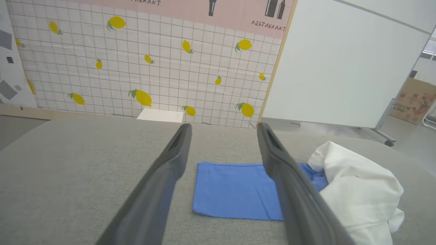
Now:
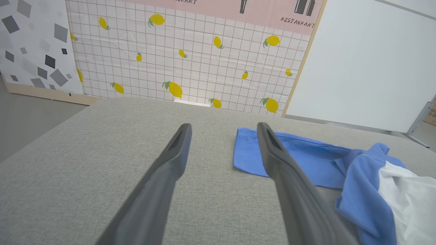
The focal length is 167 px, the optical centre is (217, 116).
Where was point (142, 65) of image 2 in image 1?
[103, 73]
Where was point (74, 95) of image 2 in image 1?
[27, 109]
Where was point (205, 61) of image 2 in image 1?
[175, 67]
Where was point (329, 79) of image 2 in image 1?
[302, 81]
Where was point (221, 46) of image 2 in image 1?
[191, 51]
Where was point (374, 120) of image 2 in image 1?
[345, 118]
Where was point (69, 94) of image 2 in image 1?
[21, 107]
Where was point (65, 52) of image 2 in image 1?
[11, 61]
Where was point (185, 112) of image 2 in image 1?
[144, 135]
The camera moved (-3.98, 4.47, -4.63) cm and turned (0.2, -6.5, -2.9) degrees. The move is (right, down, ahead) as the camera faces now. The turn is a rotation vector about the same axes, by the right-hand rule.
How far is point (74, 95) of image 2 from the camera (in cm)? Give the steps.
In image 1: (27, 109)
Lens distortion: too large to triangulate
Estimated depth ~ 99.8 cm
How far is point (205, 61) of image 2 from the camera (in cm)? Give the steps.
In image 1: (175, 67)
Lens distortion: small
Corrected for the turn = (175, 67) rotated by (-0.2, 6.5, 2.9) degrees = (197, 67)
Parallax in x = 197 - 205 = -8 px, too small to triangulate
Estimated depth ~ 89.7 cm
